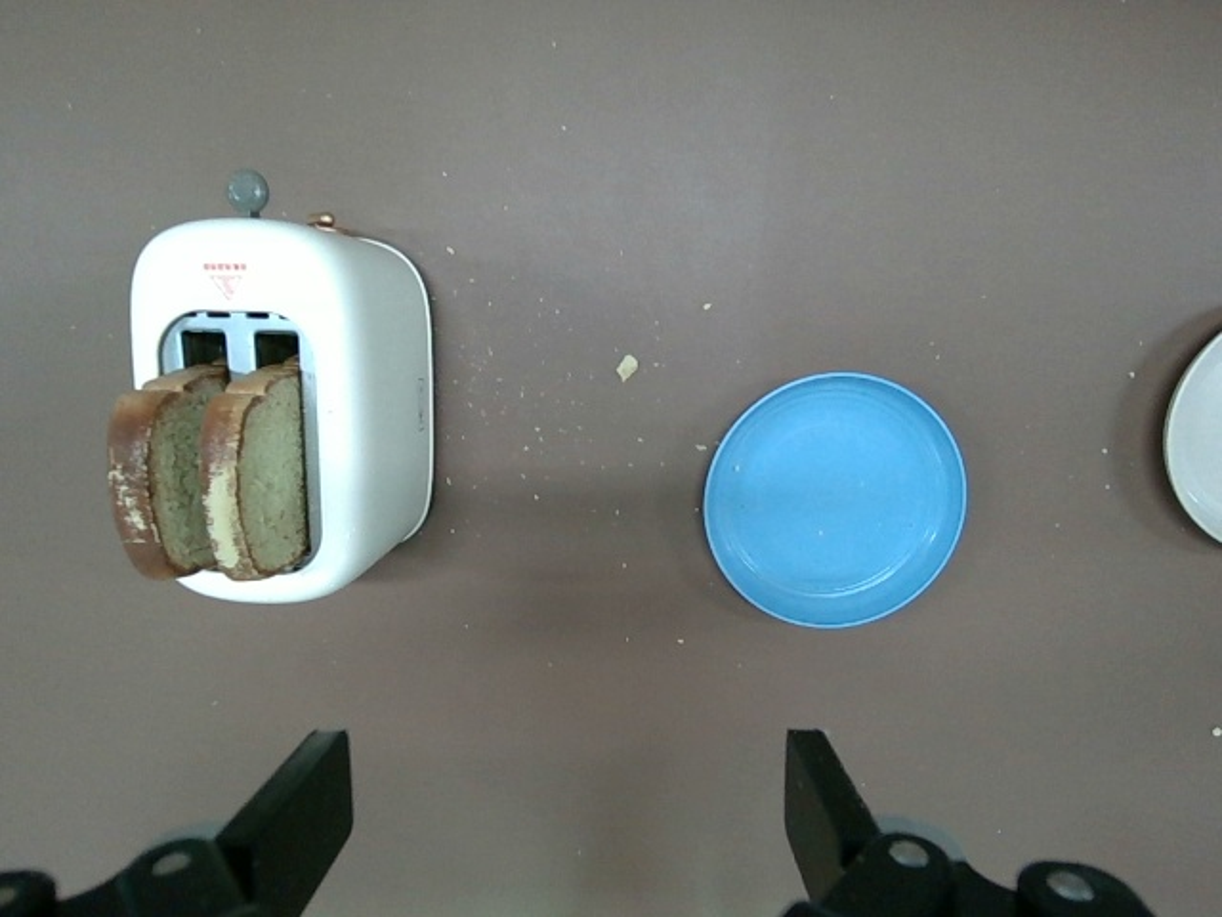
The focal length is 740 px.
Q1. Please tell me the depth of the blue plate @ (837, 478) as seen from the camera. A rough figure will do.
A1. approx. 0.57m

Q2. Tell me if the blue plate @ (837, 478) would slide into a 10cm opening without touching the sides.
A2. no

